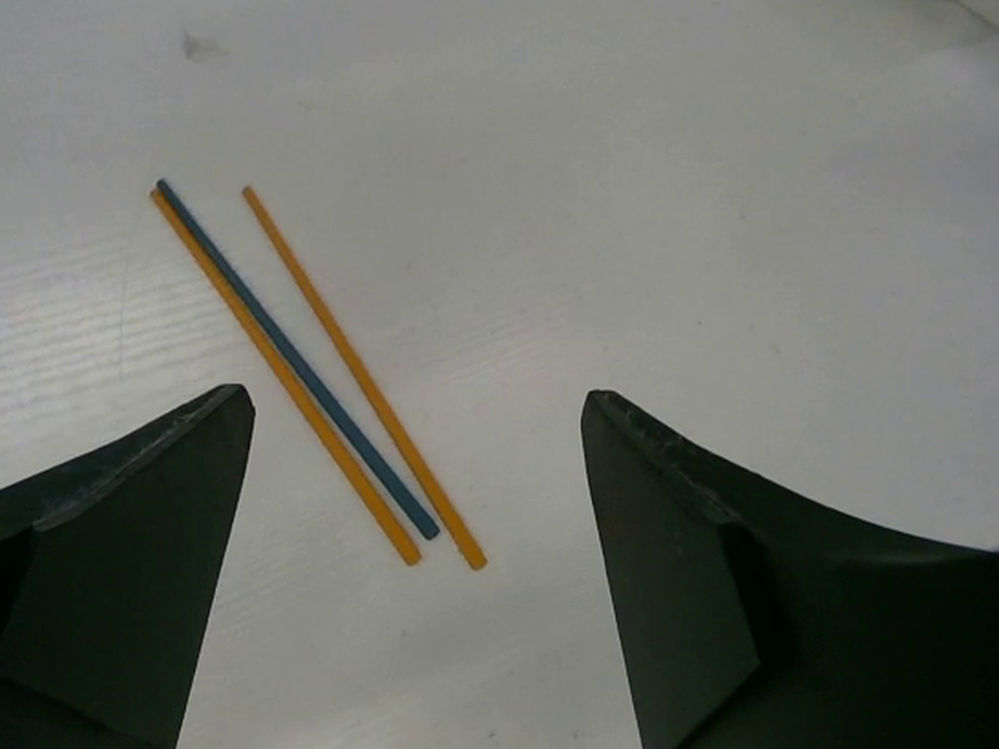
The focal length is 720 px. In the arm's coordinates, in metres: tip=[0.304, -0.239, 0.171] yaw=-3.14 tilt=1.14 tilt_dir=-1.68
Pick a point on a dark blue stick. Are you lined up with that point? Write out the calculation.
Dark blue stick: pixel (358, 439)
Where the gripper would land if it went straight down: (339, 450)
Offset right in the image ≈ 0.008 m
Offset up in the image ≈ 0.004 m
Image right, in the arm's axes = (cos(yaw), sin(yaw)) = (cos(-3.14), sin(-3.14)) = (-1.000, -0.002)
Image up, in the arm's axes = (-sin(yaw), cos(yaw)) = (0.002, -1.000)
Move = offset right * image right + offset up * image up = 0.008 * (-1.000, -0.002) + 0.004 * (0.002, -1.000) = (-0.008, -0.004) m
Goal = tip + move = (0.304, -0.239) + (-0.008, -0.004) = (0.296, -0.243) m
Distance to move = sqrt((-0.008)^2 + (-0.004)^2) = 0.009 m
Lined up (within 0.02 m)? 0.009 < 0.02, so yes
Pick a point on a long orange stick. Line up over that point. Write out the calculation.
Long orange stick: pixel (422, 474)
Where the gripper would land if it went straight down: (339, 450)
Offset right in the image ≈ 0.035 m
Offset up in the image ≈ -0.009 m
Image right, in the arm's axes = (cos(yaw), sin(yaw)) = (cos(-3.14), sin(-3.14)) = (-1.000, -0.002)
Image up, in the arm's axes = (-sin(yaw), cos(yaw)) = (0.002, -1.000)
Move = offset right * image right + offset up * image up = 0.035 * (-1.000, -0.002) + (-0.009) * (0.002, -1.000) = (-0.035, 0.009) m
Goal = tip + move = (0.304, -0.239) + (-0.035, 0.009) = (0.269, -0.230) m
Distance to move = sqrt((-0.035)^2 + 0.009^2) = 0.036 m
Lined up before moving (within 0.02 m)? 0.036 >= 0.02, so no
